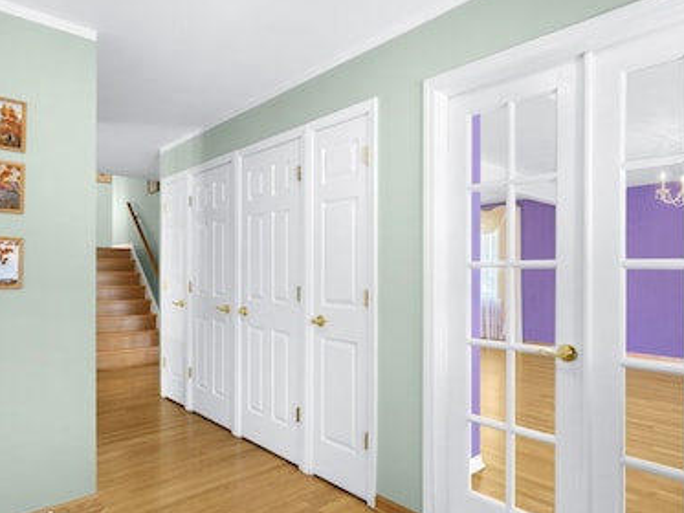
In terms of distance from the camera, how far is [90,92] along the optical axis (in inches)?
97.9

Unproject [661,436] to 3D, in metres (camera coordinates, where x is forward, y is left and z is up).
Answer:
(1.60, -1.08, -0.61)

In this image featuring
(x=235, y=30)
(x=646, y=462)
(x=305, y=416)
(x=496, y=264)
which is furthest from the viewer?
(x=305, y=416)

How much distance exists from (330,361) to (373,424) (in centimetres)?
46

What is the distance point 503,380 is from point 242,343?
2.07 metres

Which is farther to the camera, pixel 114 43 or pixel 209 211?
pixel 209 211

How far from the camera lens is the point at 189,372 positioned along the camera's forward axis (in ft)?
13.7

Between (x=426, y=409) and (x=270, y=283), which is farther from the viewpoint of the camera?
(x=270, y=283)

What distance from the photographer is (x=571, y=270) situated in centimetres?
179

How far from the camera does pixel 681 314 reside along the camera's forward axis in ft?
5.06

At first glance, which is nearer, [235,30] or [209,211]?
[235,30]

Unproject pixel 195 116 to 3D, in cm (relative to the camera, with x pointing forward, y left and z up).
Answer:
(376, 112, 107)

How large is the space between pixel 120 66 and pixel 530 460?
3.00m

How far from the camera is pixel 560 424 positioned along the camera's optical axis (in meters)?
1.82

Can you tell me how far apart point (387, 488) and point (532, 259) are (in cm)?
135

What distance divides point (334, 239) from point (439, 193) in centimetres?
75

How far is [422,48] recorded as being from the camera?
7.47 feet

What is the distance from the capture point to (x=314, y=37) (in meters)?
2.52

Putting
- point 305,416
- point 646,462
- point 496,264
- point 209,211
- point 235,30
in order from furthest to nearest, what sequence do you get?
point 209,211 > point 305,416 > point 235,30 > point 496,264 > point 646,462

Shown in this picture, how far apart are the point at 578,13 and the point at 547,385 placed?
1.40 m

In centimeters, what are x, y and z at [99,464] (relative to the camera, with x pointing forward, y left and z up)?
(302, 150, -130)

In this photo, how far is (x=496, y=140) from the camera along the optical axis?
205 cm

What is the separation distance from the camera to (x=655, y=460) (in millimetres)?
1589
